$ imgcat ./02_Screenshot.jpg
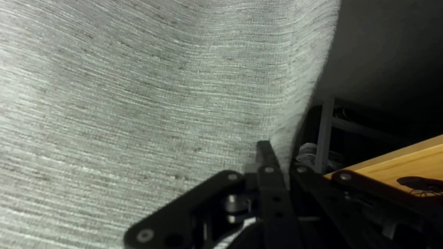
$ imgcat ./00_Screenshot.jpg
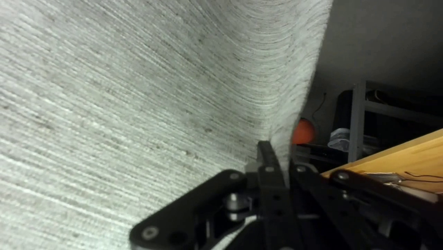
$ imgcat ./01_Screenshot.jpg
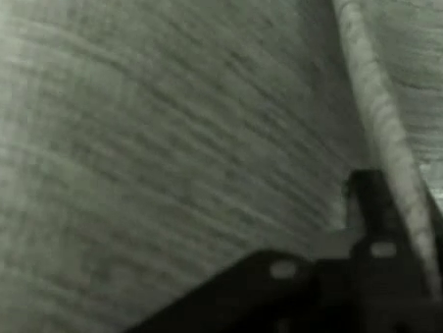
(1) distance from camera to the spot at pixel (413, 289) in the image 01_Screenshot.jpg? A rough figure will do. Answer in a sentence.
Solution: Measured from the camera, the spot at pixel (413, 289) in the image 01_Screenshot.jpg is 0.1 metres away.
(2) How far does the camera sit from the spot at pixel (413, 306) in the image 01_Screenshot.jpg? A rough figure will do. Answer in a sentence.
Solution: The distance between the lens and the spot at pixel (413, 306) in the image 01_Screenshot.jpg is 0.1 metres.
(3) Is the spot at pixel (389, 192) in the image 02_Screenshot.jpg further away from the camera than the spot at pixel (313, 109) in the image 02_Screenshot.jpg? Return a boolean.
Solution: False
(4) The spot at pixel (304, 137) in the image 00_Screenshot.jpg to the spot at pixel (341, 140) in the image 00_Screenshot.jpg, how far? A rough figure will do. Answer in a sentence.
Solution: Measured point to point, the spot at pixel (304, 137) in the image 00_Screenshot.jpg and the spot at pixel (341, 140) in the image 00_Screenshot.jpg are 0.3 metres apart.
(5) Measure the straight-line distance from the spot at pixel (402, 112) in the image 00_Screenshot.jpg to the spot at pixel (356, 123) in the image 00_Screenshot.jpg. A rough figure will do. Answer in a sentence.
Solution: The estimated distance from the spot at pixel (356, 123) in the image 00_Screenshot.jpg to the spot at pixel (402, 112) in the image 00_Screenshot.jpg is 0.4 metres.
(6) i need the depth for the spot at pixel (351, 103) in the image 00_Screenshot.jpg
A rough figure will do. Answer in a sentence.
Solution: Measured from the camera, the spot at pixel (351, 103) in the image 00_Screenshot.jpg is 2.4 metres away.
